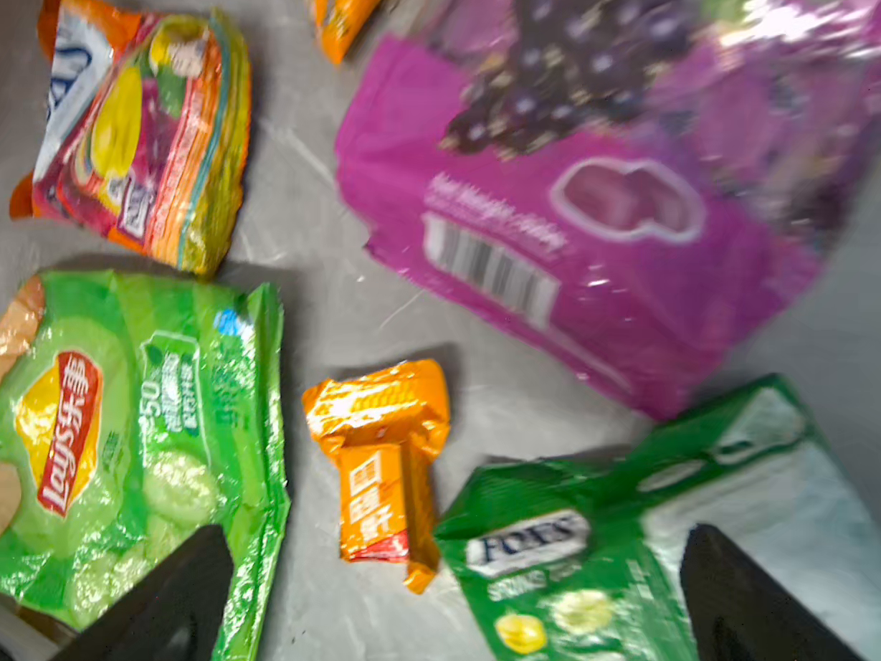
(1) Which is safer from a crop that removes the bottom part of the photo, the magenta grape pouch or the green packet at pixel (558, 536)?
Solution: the magenta grape pouch
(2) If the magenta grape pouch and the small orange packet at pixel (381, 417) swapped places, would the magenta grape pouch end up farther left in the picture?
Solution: yes
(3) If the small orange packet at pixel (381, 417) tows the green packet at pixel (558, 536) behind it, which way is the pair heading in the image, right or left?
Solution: left
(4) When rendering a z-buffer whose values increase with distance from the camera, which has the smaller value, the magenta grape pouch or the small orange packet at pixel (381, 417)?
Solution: the magenta grape pouch
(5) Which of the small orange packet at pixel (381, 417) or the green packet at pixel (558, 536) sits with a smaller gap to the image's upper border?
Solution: the small orange packet
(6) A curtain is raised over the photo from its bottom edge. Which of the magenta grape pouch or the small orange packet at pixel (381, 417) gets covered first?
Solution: the small orange packet
